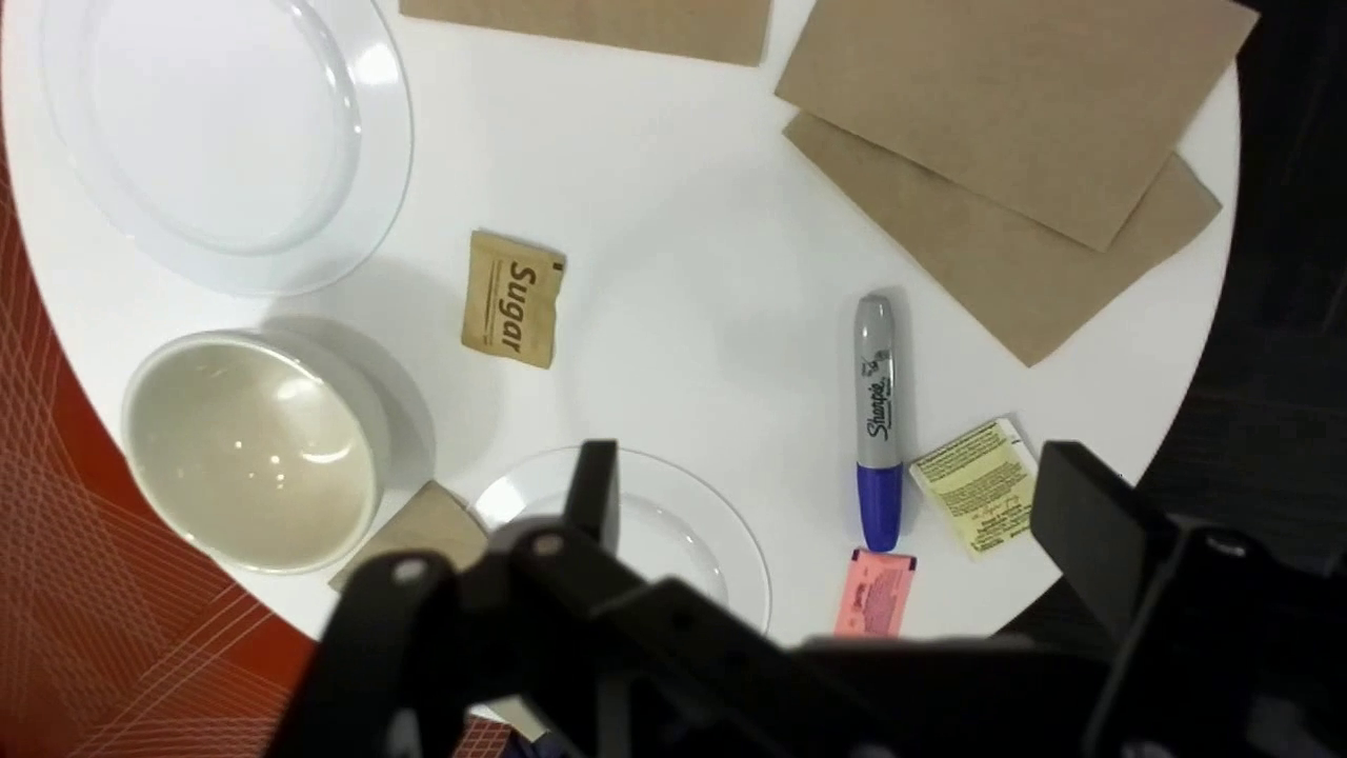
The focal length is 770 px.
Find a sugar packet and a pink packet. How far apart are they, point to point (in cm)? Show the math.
Sugar packet: at (513, 301), depth ≈ 38.9 cm
Pink packet: at (876, 595), depth ≈ 43.5 cm
Difference across the image ≈ 25.3 cm
Depth difference = 43.5 − 38.9 = 4.6 cm
Straight-line distance = √(difference across the image² + depth difference²) = √(25.3² + 4.6²) = 25.7 cm
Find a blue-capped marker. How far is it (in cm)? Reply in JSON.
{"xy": [878, 421], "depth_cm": 38.4}
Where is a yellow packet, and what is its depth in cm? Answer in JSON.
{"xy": [979, 483], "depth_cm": 40.1}
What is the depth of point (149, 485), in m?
0.379
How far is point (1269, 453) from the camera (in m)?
1.180
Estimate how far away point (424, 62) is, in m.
0.357
